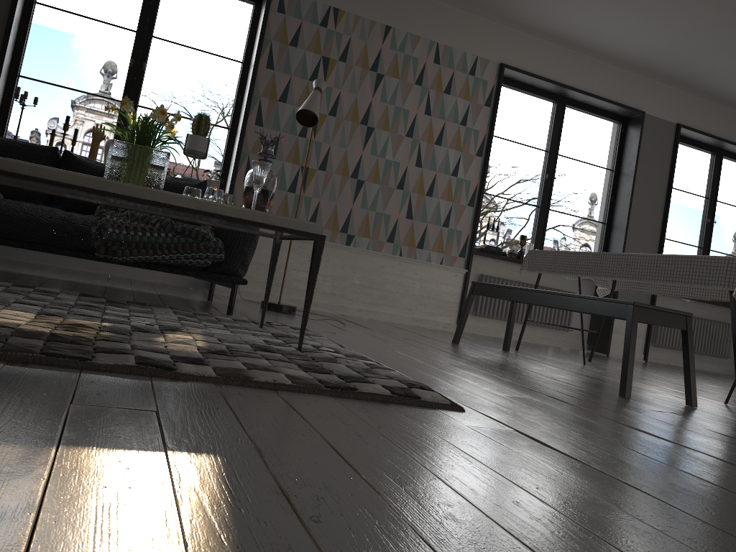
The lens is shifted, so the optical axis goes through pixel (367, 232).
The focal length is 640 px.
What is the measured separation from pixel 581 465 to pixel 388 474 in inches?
22.6

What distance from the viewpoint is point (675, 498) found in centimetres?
130

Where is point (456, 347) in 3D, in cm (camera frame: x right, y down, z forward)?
(58, 76, 419)

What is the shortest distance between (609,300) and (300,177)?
2.96 m

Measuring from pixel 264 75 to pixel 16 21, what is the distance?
187 centimetres

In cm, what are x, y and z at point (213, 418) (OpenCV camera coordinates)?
(-31, 37, 127)

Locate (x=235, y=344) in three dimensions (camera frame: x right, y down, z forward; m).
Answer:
(-0.47, 0.40, 2.25)

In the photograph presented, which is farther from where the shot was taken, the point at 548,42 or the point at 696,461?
the point at 548,42

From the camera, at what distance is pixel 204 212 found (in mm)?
2257

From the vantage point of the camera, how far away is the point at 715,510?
4.12ft

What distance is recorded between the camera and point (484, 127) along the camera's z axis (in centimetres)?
610

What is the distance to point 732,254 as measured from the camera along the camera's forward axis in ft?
164

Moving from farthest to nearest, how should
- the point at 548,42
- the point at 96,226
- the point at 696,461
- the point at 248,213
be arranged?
the point at 548,42 > the point at 96,226 > the point at 248,213 > the point at 696,461

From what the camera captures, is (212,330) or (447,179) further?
(447,179)

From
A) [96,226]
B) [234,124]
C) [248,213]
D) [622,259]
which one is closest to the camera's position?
[248,213]

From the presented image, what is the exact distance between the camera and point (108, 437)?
1040 millimetres

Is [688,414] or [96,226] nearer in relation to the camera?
[688,414]

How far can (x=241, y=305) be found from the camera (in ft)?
14.8

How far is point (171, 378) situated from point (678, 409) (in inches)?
93.6

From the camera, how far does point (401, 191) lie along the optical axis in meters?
5.78

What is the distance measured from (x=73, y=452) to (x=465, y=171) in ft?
17.5

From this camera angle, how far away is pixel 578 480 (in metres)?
1.31

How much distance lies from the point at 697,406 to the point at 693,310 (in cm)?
483
